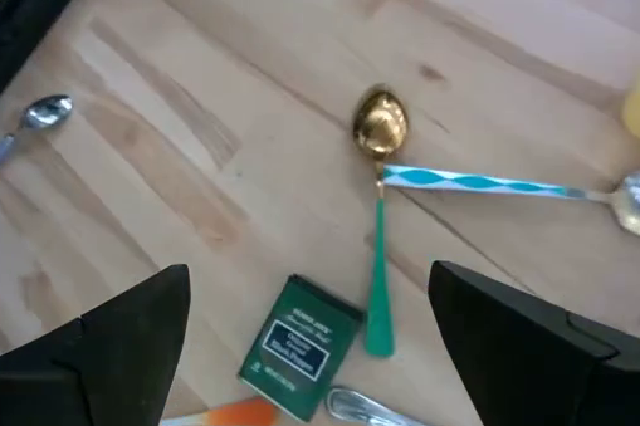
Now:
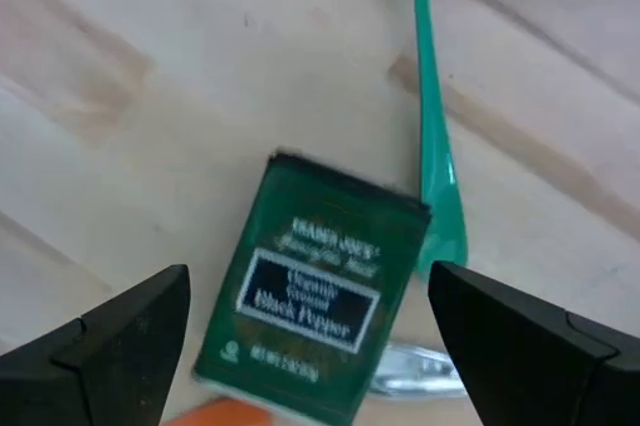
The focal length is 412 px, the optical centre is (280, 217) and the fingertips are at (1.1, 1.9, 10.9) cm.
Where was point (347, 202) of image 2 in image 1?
[320, 305]
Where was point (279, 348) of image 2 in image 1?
[279, 370]
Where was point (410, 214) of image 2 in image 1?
[349, 316]
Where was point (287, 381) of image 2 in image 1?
[280, 388]
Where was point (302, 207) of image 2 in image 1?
[299, 303]
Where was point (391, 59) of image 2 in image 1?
[367, 231]
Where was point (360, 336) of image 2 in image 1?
[318, 373]
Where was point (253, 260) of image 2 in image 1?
[273, 324]
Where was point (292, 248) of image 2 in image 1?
[292, 321]
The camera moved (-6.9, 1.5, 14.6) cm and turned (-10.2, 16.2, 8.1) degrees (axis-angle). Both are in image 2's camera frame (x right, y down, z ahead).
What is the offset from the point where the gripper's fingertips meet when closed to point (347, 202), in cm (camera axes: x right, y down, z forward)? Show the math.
In image 1: (320, 305)
Lens distortion: small
Without the rotation = (320, 305) rotated by (10.2, -16.2, -8.1) degrees = (210, 232)
Shift in x = 210 - 347 = -137 px
Pixels from centre = 210 - 280 = -70 px
Depth = (focal length · move right - pixels from centre · move ahead) / shift = (412 · (-6.9) - (-70) · 14.6) / (-137) = (-2842.8 - (-1022)) / (-137) = -1820.8 / (-137) = 13.3 cm
Right of the camera = (x - centre x) · depth / focal length = (347 - 280) · 13.3 / 412 = 2.2 cm
Down from the camera = (y - centre y) · depth / focal length = (202 - 217) · 13.3 / 412 = -0.5 cm
Offset = (right, down, depth) - fingertips = (2.2, -0.5, 13.3) - (1.1, 1.9, 10.9) = (1.1, -2.4, 2.4) cm
Between the fingers? no
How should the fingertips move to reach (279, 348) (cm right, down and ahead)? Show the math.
In image 1: (279, 370)
Lens distortion: small
Without the rotation = (279, 370) rotated by (10.2, -16.2, -8.1) degrees = (179, 301)
Shift in x = 179 - 279 = -100 px
Pixels from centre = 179 - 280 = -101 px
Depth = (focal length · move right - pixels from centre · move ahead) / shift = (412 · (-6.9) - (-101) · 14.6) / (-100) = (-2842.8 - (-1474.6)) / (-100) = -1368.2 / (-100) = 13.7 cm
Right of the camera = (x - centre x) · depth / focal length = (279 - 280) · 13.7 / 412 = 0.0 cm
Down from the camera = (y - centre y) · depth / focal length = (348 - 217) · 13.7 / 412 = 4.4 cm
Offset = (right, down, depth) - fingertips = (0.0, 4.4, 13.7) - (1.1, 1.9, 10.9) = (-1.1, 2.5, 2.8) cm
Between the fingers? no
